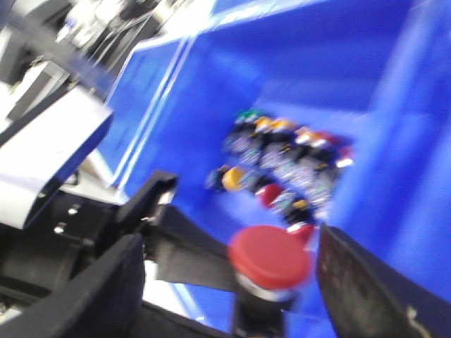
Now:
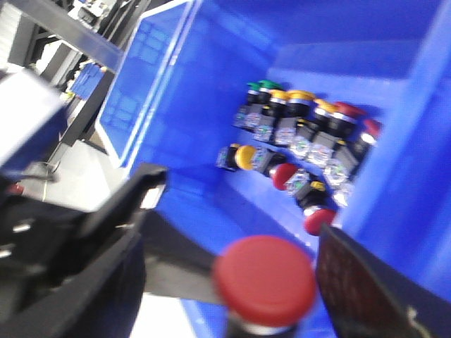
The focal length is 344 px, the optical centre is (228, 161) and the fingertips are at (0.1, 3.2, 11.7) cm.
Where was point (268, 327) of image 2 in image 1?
[271, 292]
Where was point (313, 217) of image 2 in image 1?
[299, 231]
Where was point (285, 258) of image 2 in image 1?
[284, 242]
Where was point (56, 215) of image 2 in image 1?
[96, 203]
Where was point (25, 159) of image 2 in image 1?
[78, 160]
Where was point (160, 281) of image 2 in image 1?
[176, 266]
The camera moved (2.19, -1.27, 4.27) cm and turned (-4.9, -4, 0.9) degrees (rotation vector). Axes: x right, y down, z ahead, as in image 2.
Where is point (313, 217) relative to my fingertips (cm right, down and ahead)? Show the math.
Same point in image 1: (299, 231)
Lens distortion: small, but the shift is too small to rely on once the turn is undone
Depth ≈ 36.2 cm
Right of the camera = (x - centre x) · depth / focal length = (313 - 228) · 36.2 / 344 = 8.9 cm
Down from the camera = (y - centre y) · depth / focal length = (217 - 161) · 36.2 / 344 = 5.9 cm
Offset = (right, down, depth) - fingertips = (8.9, 5.9, 36.2) - (0.1, 3.2, 11.7) = (8.8, 2.7, 24.5) cm
Between the fingers? no
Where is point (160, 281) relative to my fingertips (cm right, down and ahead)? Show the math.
Same point in image 1: (176, 266)
Lens distortion: small
With the camera's turn undone = (176, 266) rotated by (4.9, 4, -0.9) degrees = (203, 234)
Parallax in y = 234 - 281 = -47 px
Pixels from centre = 234 - 161 = 73 px
Depth = (focal length · move down - pixels from centre · move ahead) / parallax = (344 · (-1.27) - 73 · 4.27) / (-47) = (-436.88 - 311.71) / (-47) = -748.59 / (-47) = 15.9 cm
Right of the camera = (x - centre x) · depth / focal length = (160 - 228) · 15.9 / 344 = -3.1 cm
Down from the camera = (y - centre y) · depth / focal length = (281 - 161) · 15.9 / 344 = 5.5 cm
Offset = (right, down, depth) - fingertips = (-3.1, 5.5, 15.9) - (0.1, 3.2, 11.7) = (-3.2, 2.3, 4.2) cm
Between the fingers? no
